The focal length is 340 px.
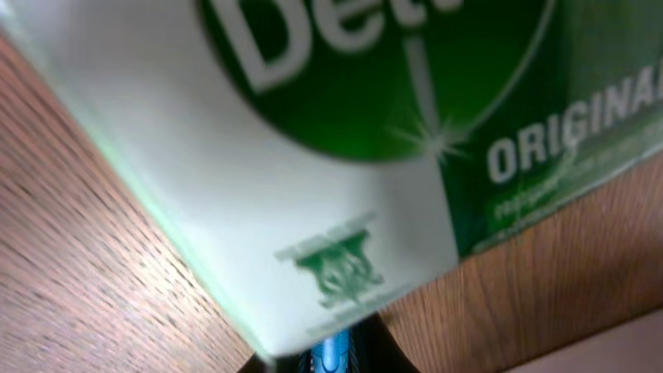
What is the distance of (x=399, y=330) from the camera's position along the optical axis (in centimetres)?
12.1

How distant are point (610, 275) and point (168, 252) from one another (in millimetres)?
163

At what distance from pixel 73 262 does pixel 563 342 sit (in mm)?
201

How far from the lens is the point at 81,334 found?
87 millimetres

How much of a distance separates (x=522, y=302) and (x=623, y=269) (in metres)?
0.05

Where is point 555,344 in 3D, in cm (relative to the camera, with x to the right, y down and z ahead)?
(10.9, 7.6, 16.2)

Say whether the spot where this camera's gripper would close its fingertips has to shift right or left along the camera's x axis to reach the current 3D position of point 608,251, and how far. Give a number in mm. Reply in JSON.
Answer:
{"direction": "right", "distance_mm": 104}

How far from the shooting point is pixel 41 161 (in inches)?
2.38

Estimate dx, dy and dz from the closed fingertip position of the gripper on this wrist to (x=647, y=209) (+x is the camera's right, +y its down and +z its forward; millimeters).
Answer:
(110, -26, 20)

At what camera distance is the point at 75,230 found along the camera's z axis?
0.07 m

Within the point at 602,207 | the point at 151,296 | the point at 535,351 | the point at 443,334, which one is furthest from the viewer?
the point at 535,351

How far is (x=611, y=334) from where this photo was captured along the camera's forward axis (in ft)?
0.53

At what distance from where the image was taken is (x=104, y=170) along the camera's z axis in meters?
0.06

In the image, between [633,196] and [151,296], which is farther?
[633,196]

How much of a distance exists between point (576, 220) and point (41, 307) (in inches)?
6.01

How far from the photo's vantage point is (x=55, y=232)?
0.07 m

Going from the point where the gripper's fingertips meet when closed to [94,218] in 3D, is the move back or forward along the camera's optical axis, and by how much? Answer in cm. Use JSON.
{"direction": "back", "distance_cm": 2.6}

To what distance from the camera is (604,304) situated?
150 millimetres

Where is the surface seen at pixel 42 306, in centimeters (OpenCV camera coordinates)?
(-6.8, 2.8, 7.8)

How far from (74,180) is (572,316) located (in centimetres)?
18.8

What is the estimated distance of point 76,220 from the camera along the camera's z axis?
0.07 metres

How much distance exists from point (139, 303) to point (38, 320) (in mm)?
23

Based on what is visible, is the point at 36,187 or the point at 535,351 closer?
the point at 36,187

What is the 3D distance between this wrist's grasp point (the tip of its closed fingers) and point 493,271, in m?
0.06

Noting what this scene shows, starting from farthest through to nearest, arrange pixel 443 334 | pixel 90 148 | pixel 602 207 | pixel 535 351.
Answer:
1. pixel 535 351
2. pixel 443 334
3. pixel 602 207
4. pixel 90 148

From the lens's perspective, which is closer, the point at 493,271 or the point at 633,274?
the point at 493,271

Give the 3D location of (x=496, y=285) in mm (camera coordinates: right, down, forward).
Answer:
(59, 35, 120)
